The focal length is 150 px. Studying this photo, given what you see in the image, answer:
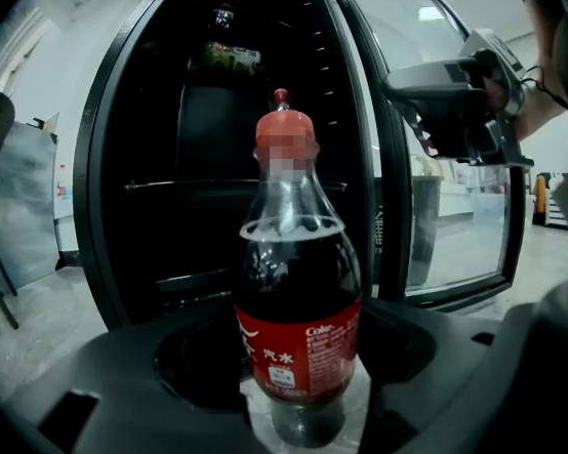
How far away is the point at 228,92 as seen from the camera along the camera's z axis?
0.378 metres

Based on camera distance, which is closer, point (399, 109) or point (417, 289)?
point (399, 109)

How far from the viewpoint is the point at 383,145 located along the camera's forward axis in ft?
0.638

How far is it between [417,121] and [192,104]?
0.533m

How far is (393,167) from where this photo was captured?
0.626 ft

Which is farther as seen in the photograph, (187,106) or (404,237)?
(187,106)

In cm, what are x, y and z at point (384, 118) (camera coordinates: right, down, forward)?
(15.6, -17.1, 17.9)

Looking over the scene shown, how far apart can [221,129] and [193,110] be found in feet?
0.344

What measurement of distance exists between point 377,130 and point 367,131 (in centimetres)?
3.3

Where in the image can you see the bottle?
(298,315)

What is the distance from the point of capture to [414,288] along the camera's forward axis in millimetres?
218

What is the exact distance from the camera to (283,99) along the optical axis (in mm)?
278

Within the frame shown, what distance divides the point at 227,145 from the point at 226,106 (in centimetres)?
13.2

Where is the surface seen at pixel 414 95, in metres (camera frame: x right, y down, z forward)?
(0.116, -0.119, 0.083)

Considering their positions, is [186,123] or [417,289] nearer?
[417,289]

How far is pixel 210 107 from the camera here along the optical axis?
1.204 feet

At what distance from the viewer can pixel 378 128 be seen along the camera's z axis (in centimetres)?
19.5

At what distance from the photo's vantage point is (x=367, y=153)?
232 millimetres
